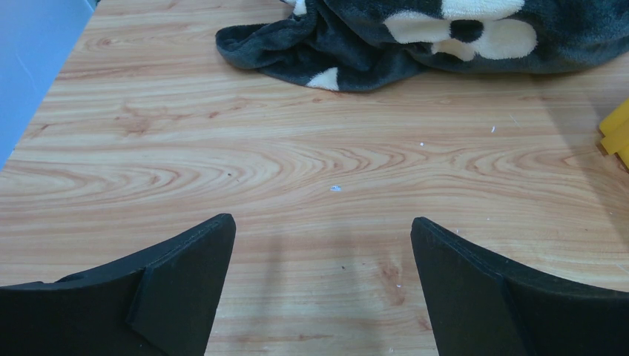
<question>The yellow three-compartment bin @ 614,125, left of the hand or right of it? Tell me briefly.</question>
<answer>Relative to my fingers, the yellow three-compartment bin @ 614,125 is on my right.</answer>
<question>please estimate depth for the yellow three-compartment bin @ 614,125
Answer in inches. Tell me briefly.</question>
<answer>The yellow three-compartment bin @ 614,125 has a depth from the camera of 9.8 inches.</answer>
